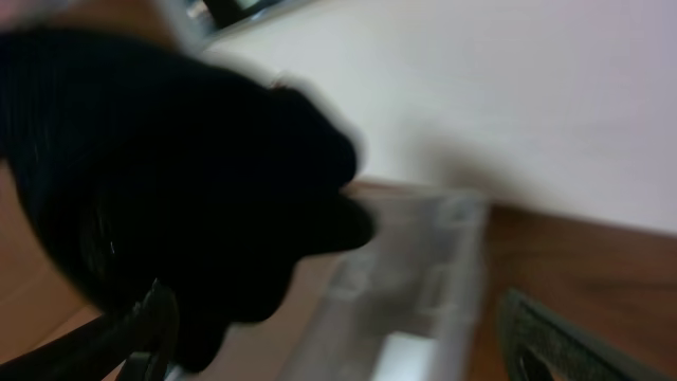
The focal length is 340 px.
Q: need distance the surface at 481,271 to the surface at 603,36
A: roughly 28.8 centimetres
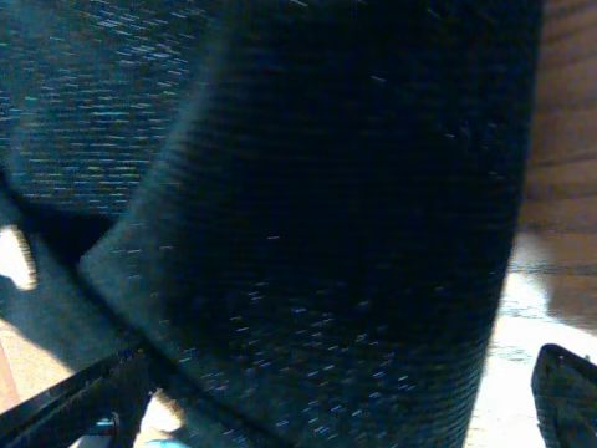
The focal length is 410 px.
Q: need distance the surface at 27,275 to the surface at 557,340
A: roughly 17.5 centimetres
